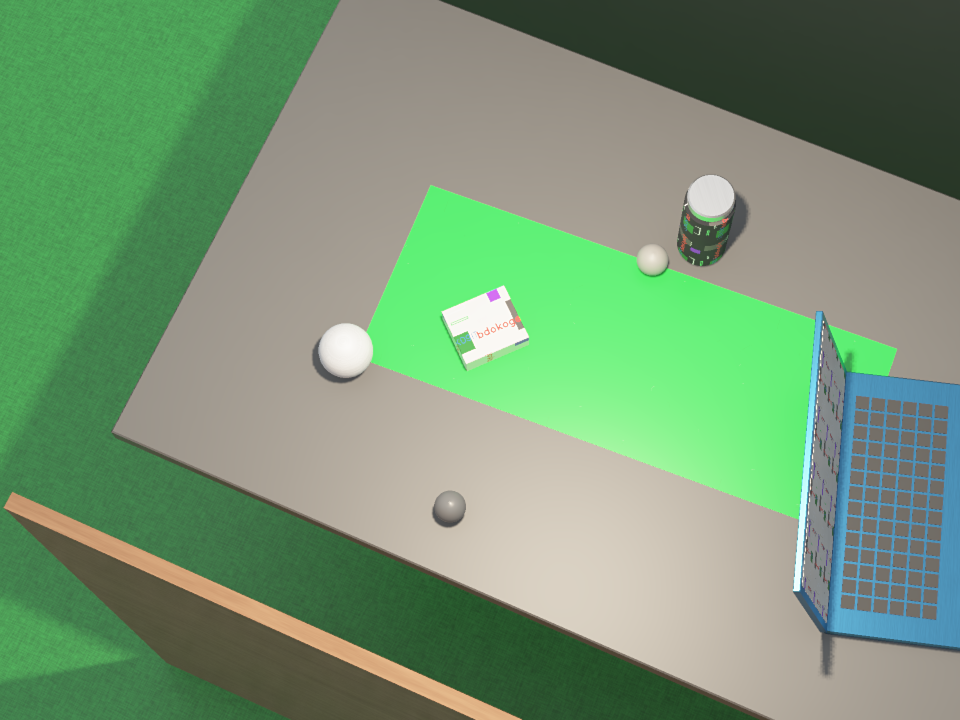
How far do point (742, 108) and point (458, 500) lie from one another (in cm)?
87.9

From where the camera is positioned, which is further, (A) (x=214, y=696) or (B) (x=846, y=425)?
(A) (x=214, y=696)

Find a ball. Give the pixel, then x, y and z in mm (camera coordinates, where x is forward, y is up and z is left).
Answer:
[345, 350], at (2296, 11, 162)

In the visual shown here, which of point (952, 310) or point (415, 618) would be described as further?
point (415, 618)

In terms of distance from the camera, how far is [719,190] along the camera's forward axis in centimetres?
225.4

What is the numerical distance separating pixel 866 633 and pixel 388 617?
1054mm

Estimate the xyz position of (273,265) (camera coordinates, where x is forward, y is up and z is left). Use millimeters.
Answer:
(2405, 119, 261)

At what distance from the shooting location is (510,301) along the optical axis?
2.35m

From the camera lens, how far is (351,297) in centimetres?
238.8

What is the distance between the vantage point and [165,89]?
340.5cm

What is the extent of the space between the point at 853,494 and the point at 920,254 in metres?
0.33

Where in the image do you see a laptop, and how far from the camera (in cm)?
(879, 504), 226.9 cm

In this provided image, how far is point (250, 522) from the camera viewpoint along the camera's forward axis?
314.0cm

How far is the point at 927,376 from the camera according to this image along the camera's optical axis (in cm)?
233.3

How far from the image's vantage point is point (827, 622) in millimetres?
2225

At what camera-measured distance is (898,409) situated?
2.31m

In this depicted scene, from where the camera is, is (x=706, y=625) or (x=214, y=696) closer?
(x=706, y=625)

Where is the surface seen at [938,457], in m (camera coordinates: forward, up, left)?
(2.285, -0.117, -0.550)

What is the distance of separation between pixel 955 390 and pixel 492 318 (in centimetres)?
57.0
